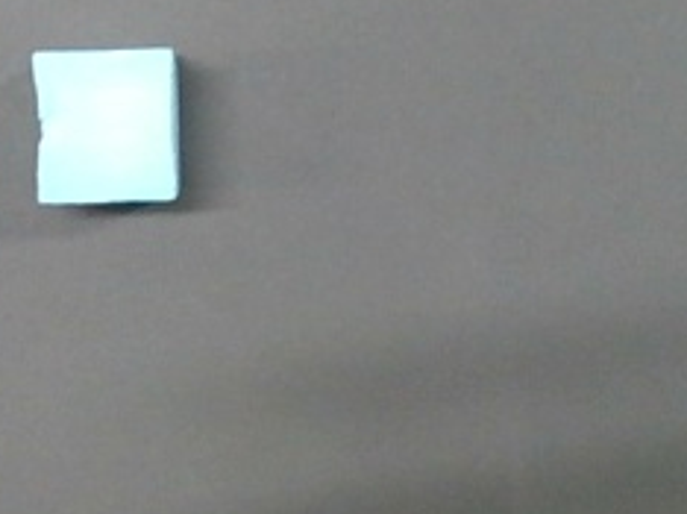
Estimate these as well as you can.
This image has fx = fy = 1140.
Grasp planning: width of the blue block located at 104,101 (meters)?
Maybe 0.057 m.
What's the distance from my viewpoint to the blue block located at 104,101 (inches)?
Roughly 18.9 in.
